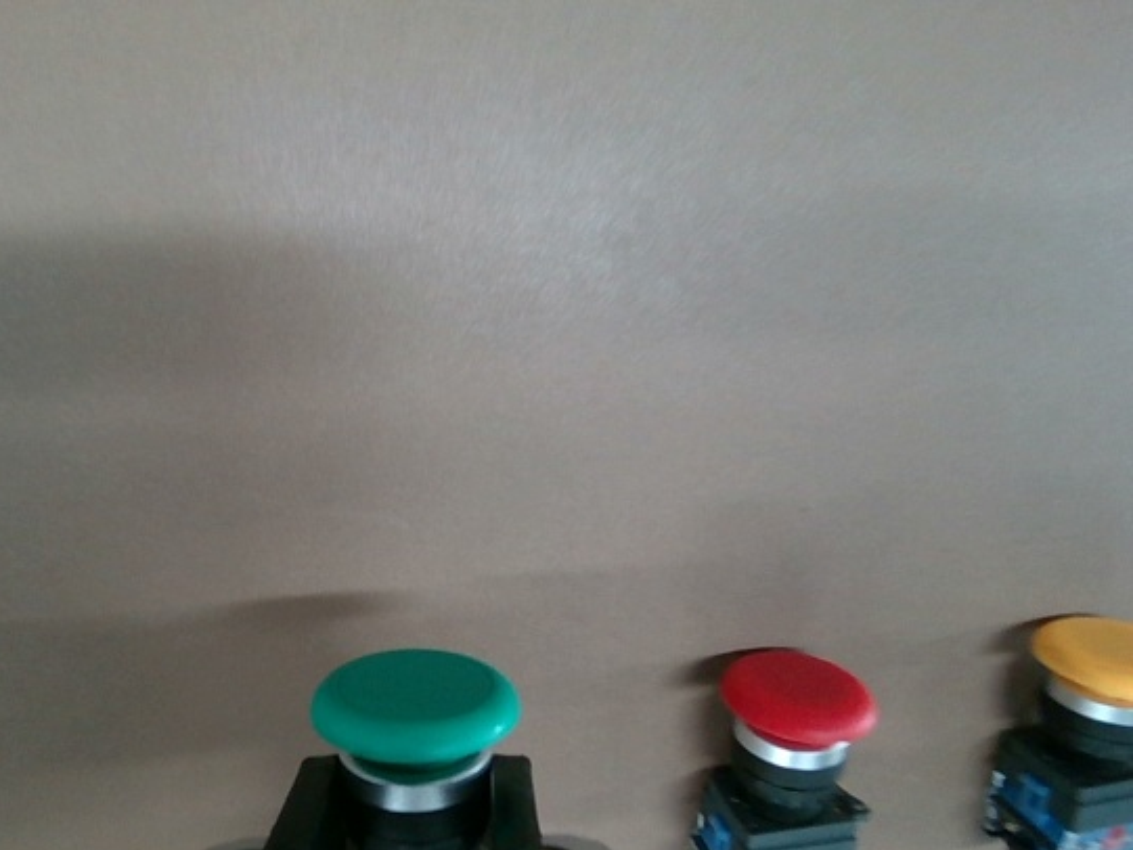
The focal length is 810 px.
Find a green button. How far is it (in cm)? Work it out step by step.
Location: (405, 706)
Opposite edges: (313, 707), (520, 707)
Size in the image = 520 − 313 = 207 px
Physical size ≈ 3.7 cm
Depth = focal length × physical size ÷ size in the image = 810 × 3.7 ÷ 207 = 14.5 cm
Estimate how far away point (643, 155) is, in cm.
18.2
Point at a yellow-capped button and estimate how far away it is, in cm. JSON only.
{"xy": [1083, 650], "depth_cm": 22.7}
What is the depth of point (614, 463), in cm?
20.2
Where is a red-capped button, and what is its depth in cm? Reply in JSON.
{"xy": [801, 702], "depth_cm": 20.5}
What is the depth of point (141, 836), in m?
0.210
